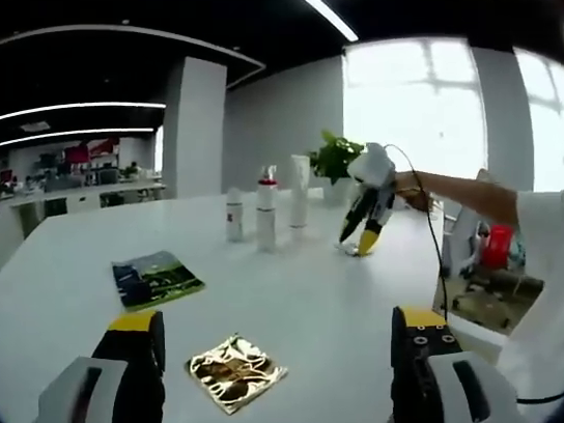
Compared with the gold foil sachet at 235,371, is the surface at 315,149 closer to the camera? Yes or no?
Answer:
no
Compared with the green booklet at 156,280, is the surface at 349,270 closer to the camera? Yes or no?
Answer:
no
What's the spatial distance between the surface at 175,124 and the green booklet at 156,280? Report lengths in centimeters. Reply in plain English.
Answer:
Measured point to point, the surface at 175,124 and the green booklet at 156,280 are 277.9 centimeters apart.
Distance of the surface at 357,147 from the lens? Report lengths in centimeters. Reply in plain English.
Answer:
The estimated depth of the surface at 357,147 from the camera is 109.1 centimeters.
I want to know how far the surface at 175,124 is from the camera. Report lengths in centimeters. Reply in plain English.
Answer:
Along the camera's viewing axis, the surface at 175,124 is 245.8 centimeters out.
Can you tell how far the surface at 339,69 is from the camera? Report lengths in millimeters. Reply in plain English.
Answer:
Seen from the camera, the surface at 339,69 lies at a depth of 2288 millimeters.
